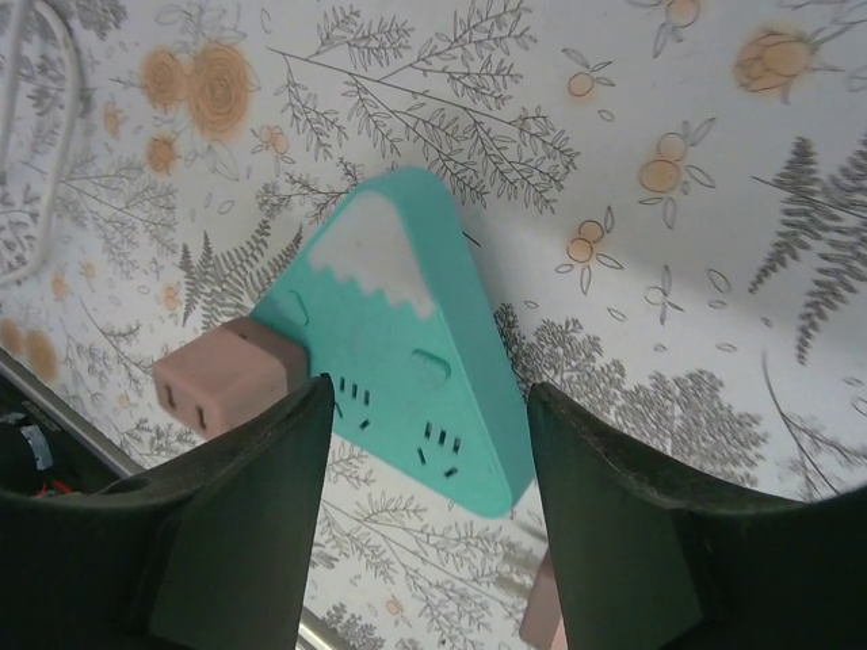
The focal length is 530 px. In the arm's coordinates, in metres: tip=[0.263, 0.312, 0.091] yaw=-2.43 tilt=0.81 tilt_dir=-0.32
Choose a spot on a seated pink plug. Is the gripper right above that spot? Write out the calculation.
Seated pink plug: at (236, 371)
Where the gripper would land: (504, 348)
Gap right in the image ≈ -0.084 m
Gap up in the image ≈ -0.008 m
Image right, in the arm's axes = (cos(yaw), sin(yaw)) = (cos(-2.43), sin(-2.43)) = (-0.757, -0.653)
Image up, in the arm's axes = (-sin(yaw), cos(yaw)) = (0.653, -0.757)
Move = gap right × image right + gap up × image up = -0.084 × (-0.757, -0.653) + (-0.008) × (0.653, -0.757) = (0.058, 0.061) m
Goal = tip + move = (0.263, 0.312) + (0.058, 0.061) = (0.321, 0.373) m
Distance to move = √(0.058² + 0.061²) = 0.084 m
Lined up (within 0.02 m)? 0.084 ≥ 0.02, so no
